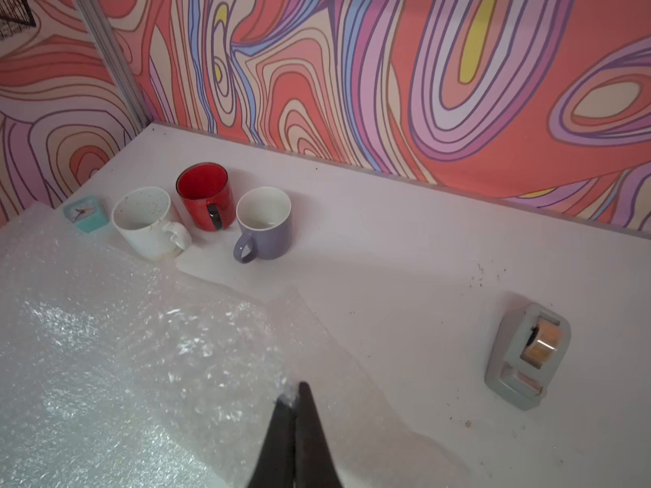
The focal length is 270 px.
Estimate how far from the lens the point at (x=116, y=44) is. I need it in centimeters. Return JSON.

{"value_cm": 58.4}

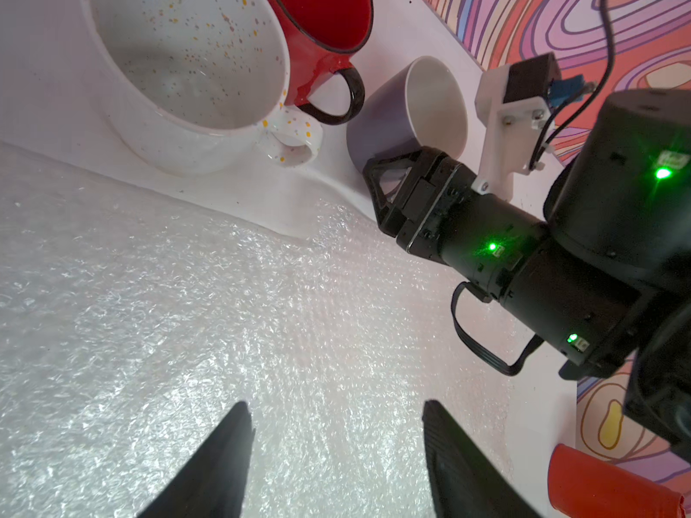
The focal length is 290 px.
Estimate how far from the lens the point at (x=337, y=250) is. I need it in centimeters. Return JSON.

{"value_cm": 27.9}

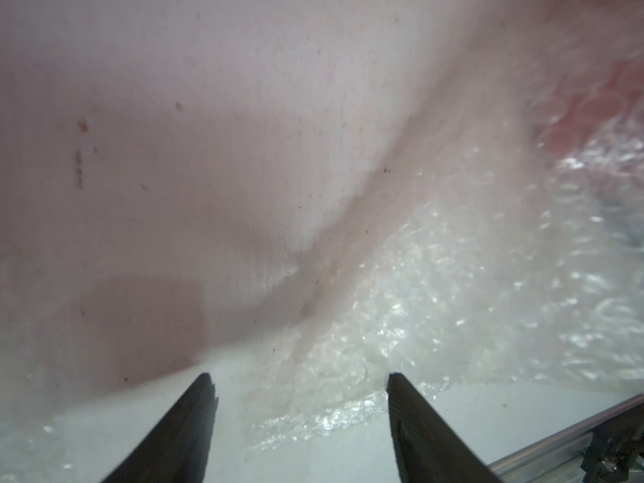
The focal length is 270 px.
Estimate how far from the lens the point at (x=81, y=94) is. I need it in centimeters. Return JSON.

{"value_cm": 6.4}

